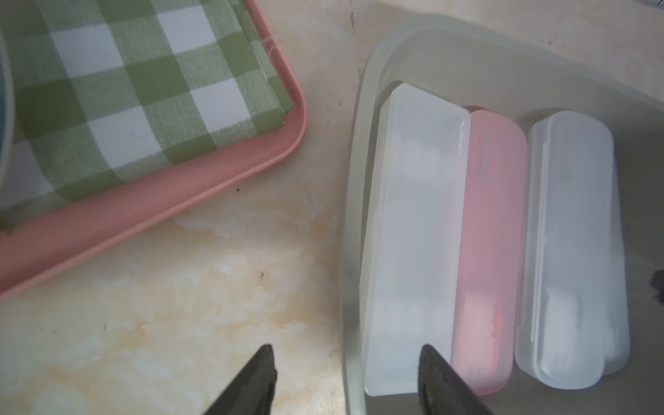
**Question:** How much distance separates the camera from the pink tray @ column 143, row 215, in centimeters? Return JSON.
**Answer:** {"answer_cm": 13.3}

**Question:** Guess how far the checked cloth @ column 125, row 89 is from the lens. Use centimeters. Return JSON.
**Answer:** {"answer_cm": 12.0}

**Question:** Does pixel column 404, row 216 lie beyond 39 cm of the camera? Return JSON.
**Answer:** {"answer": false}

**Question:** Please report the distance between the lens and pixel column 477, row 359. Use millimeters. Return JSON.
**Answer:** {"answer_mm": 175}

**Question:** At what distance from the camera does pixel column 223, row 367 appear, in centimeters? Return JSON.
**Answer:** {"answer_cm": 14.7}

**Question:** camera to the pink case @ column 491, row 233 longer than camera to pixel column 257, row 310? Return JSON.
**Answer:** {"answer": true}

